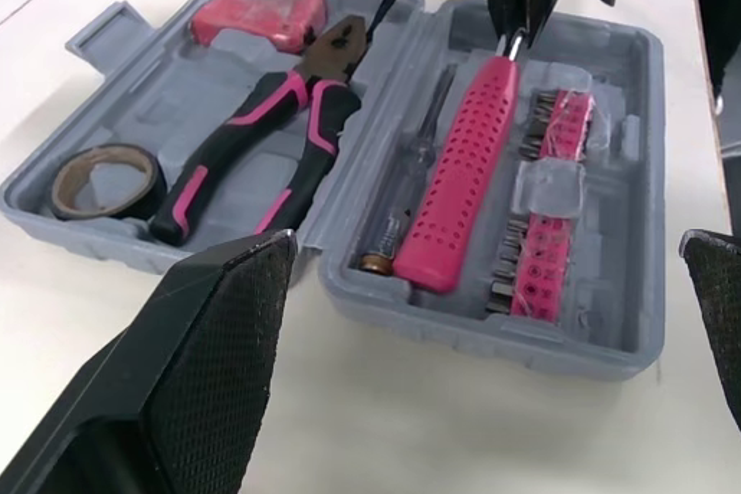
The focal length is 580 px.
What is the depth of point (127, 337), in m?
0.06
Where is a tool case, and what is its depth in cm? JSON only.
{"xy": [123, 77], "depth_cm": 26.0}
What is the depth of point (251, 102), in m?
0.26
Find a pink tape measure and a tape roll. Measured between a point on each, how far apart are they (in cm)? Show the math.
Pink tape measure: at (266, 6), depth ~ 29.8 cm
Tape roll: at (98, 179), depth ~ 23.1 cm
Difference in the image plane ~ 10.5 cm
Depth difference = 29.8 - 23.1 = 6.7 cm
Straight-line distance = sqrt(difference in the image plane**2 + depth difference**2) = sqrt(10.5**2 + 6.7**2) = 12.5 cm
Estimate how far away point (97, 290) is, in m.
0.21
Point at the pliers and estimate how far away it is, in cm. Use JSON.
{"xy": [230, 147], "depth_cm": 24.0}
